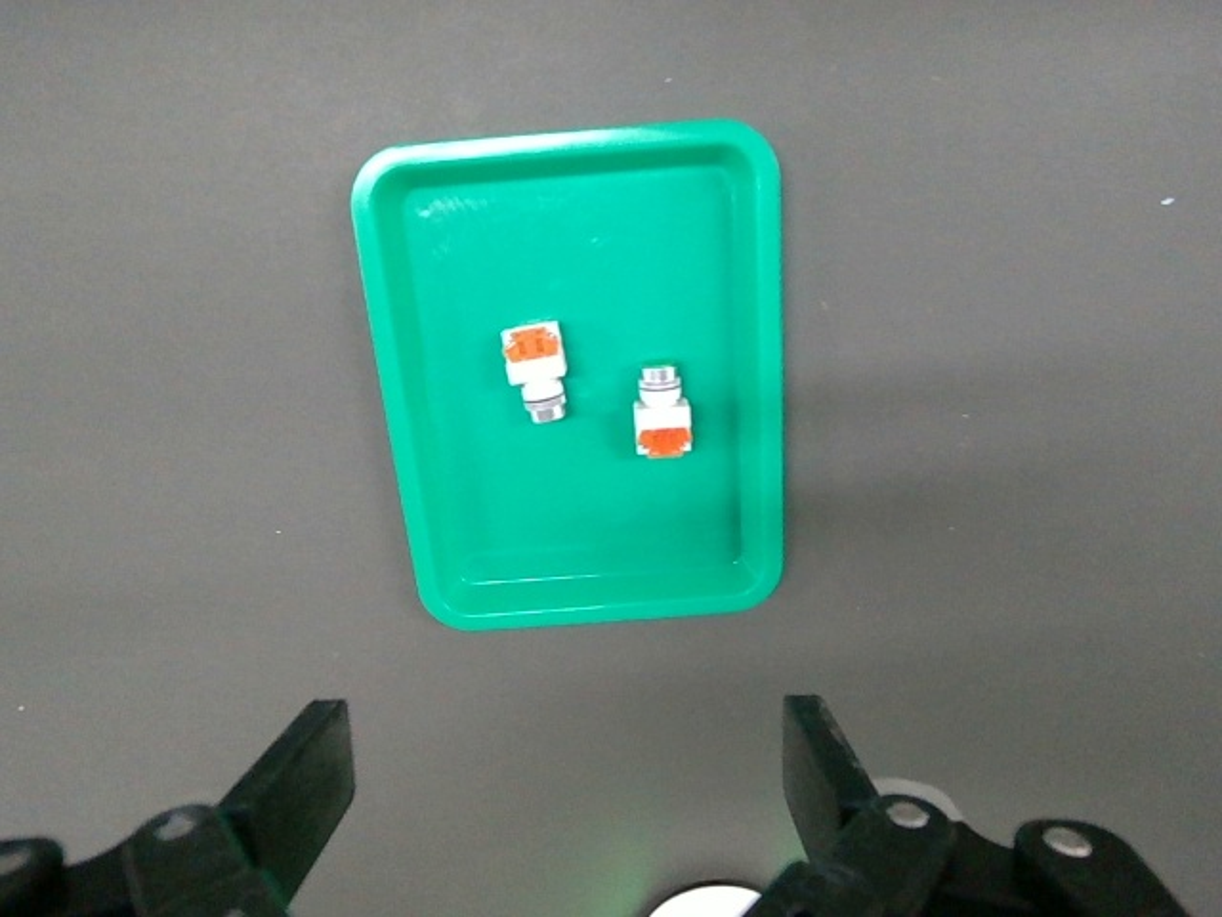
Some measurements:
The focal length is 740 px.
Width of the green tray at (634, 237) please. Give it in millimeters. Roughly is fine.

264 mm.

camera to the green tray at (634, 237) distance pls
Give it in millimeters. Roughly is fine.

488 mm.

